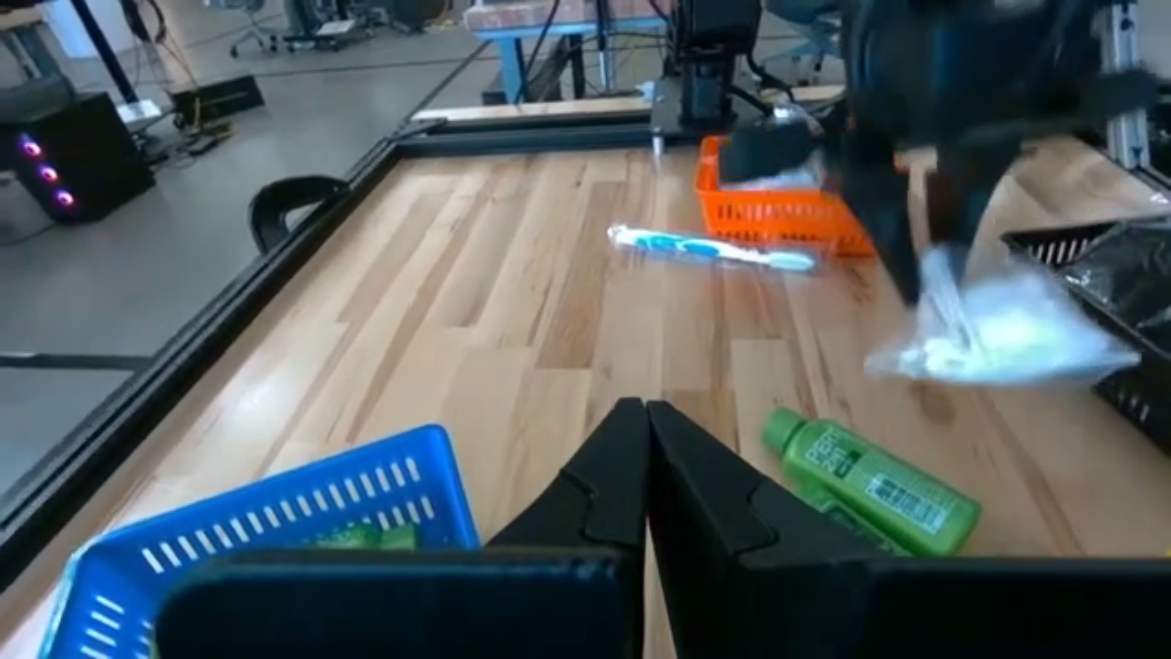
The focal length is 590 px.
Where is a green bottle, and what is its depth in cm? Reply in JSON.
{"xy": [924, 515], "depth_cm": 25.5}
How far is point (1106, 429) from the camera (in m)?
0.307
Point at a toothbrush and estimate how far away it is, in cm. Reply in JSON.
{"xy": [668, 244], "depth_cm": 48.7}
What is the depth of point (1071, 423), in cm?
31.3
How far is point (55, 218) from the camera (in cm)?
296.0
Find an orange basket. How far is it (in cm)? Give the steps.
Pixel: (751, 216)
Opposite edges: (695, 176), (854, 255)
Span in the image = √((854 − 695)² + (255 − 176)²) = 178 px
Physical span ≈ 14.0 cm
Depth = focal length × physical span / span in the image = 590 × 14.0 / 178 = 46.4 cm
